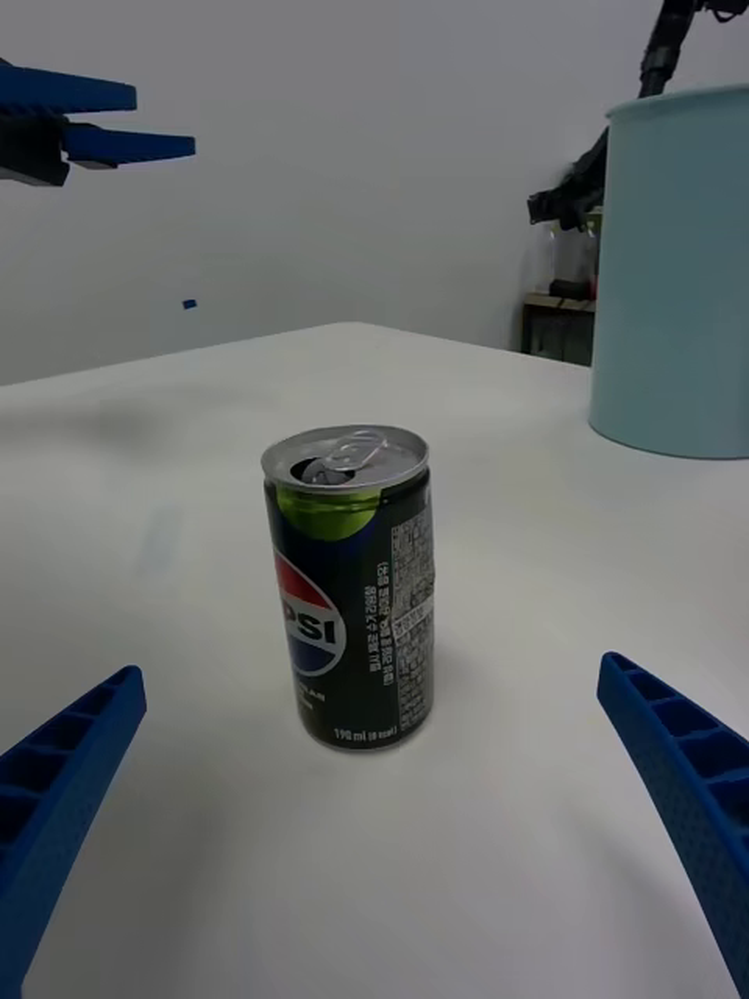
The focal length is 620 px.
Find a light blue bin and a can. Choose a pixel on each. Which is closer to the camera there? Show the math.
Light blue bin: pixel (671, 320), depth ≈ 39.9 cm
Can: pixel (351, 533), depth ≈ 17.2 cm
Comparison: 17.2 < 39.9
Closer to the camera: can
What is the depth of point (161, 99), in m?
1.193
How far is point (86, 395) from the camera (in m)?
0.680
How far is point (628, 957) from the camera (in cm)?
15.1
